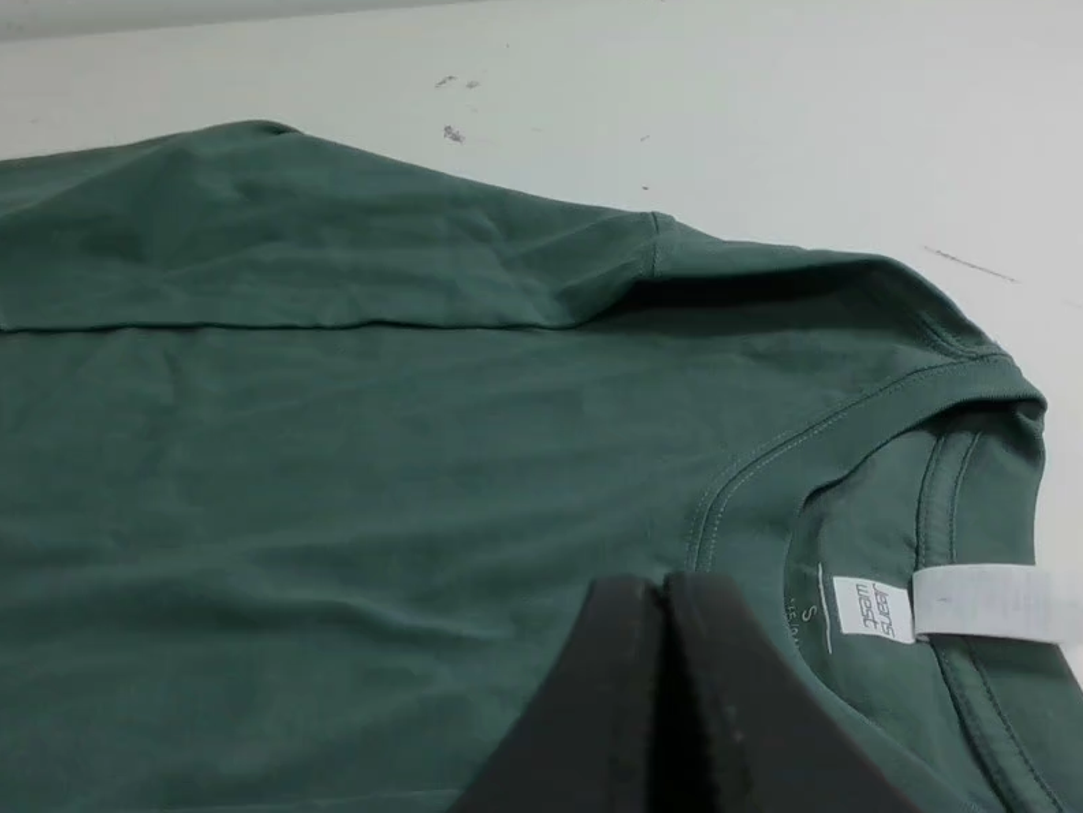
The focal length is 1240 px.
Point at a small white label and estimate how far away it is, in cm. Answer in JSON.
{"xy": [873, 610], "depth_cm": 31.1}
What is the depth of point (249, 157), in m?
0.458
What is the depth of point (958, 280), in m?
0.438
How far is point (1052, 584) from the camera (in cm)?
30.9
